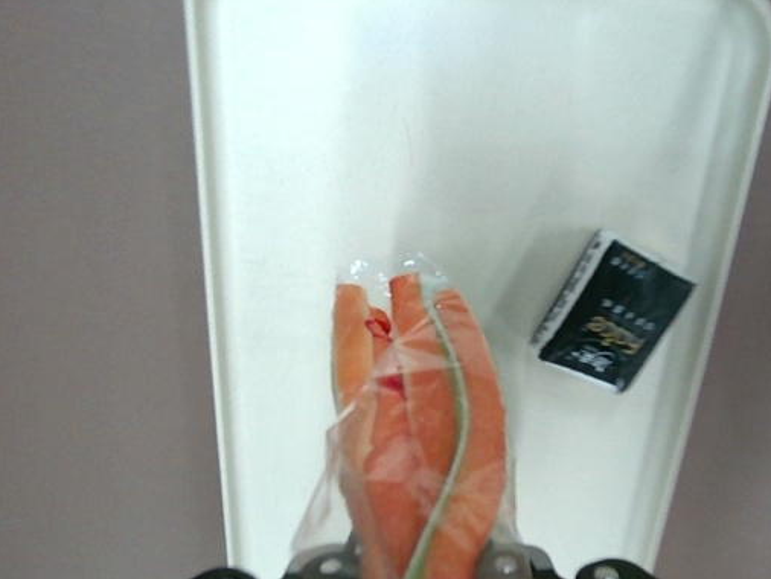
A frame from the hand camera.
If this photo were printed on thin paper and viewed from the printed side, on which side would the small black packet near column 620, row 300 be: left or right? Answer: Right.
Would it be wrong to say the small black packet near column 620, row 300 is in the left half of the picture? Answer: Yes.
